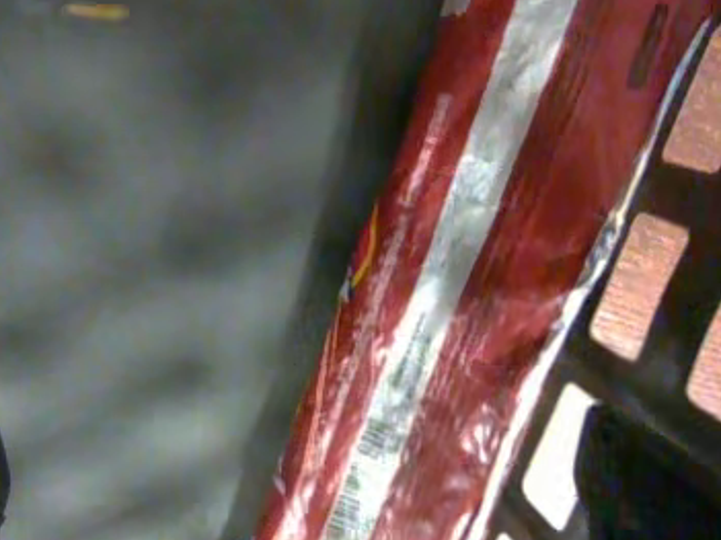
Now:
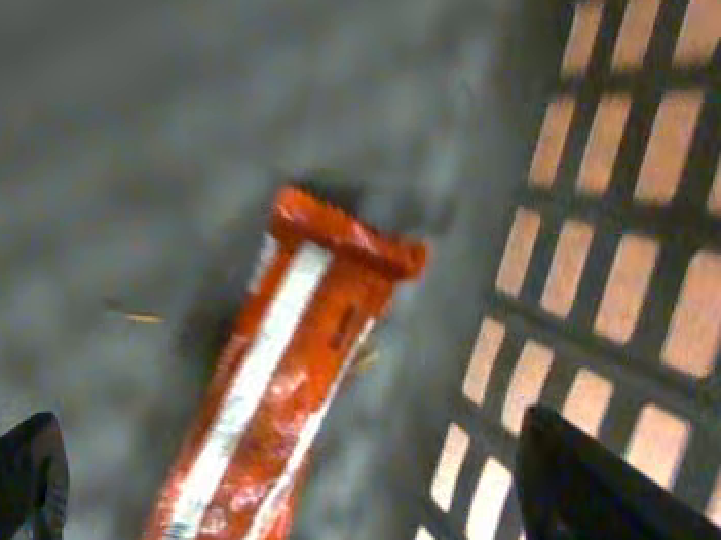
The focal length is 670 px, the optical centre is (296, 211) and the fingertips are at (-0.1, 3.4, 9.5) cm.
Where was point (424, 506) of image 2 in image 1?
[576, 352]
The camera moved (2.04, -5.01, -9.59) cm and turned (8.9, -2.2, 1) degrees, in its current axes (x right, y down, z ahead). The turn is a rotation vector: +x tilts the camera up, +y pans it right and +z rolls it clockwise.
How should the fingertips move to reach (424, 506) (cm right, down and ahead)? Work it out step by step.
Match in image 1: (576, 352)
Lens distortion: small
Without the rotation = (576, 352) rotated by (-8.9, 2.2, -1) degrees = (624, 463)
Disparity in x = 624 - 424 = 200 px
Pixels from centre = 624 - 296 = 328 px
Depth = (focal length · move right - pixels from centre · move ahead) / disparity = (670 · 2.04 - 328 · (-9.59)) / 200 = (1366.8 - (-3145.52)) / 200 = 4512.32 / 200 = 22.6 cm
Right of the camera = (x - centre x) · depth / focal length = (424 - 296) · 22.6 / 670 = 4.3 cm
Down from the camera = (y - centre y) · depth / focal length = (506 - 211) · 22.6 / 670 = 10.0 cm
From the fingertips = (right, down, depth) - fingertips = (4.3, 10.0, 22.6) - (-0.1, 3.4, 9.5) = (4.4, 6.6, 13.1) cm
Between the fingers? no
